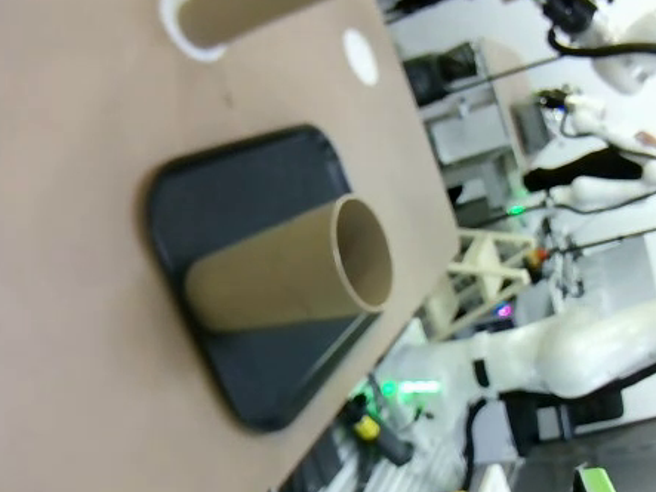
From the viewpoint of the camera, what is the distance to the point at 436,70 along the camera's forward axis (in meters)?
2.809

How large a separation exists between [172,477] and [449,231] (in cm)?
77.5

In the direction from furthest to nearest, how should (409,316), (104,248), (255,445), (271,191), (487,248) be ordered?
(487,248) > (409,316) > (271,191) > (255,445) > (104,248)

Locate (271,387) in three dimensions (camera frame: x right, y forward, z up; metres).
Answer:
(-0.055, 0.503, -0.134)

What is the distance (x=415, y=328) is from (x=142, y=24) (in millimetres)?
832

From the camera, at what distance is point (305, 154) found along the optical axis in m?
0.648

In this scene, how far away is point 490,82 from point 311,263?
1839mm

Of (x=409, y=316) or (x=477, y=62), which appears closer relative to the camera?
(x=409, y=316)

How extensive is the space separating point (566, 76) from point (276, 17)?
267.9 cm

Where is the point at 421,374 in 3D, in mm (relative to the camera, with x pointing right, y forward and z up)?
(173, 983, -239)

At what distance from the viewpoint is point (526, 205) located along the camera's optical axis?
7.264 ft

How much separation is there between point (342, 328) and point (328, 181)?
0.183 m

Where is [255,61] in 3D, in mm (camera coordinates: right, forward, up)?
(-87, 608, 216)

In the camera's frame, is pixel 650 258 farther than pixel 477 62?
No

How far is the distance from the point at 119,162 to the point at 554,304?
2.305 m

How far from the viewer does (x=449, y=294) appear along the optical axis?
235.0 centimetres

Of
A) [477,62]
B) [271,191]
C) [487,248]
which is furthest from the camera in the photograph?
[477,62]

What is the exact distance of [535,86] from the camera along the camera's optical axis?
108.98 inches

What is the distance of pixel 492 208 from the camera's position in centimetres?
234.0

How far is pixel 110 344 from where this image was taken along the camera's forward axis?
37.1 centimetres

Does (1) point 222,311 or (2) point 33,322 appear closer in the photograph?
(2) point 33,322

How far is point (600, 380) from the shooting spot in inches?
31.26

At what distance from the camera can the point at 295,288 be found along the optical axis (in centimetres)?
37.4
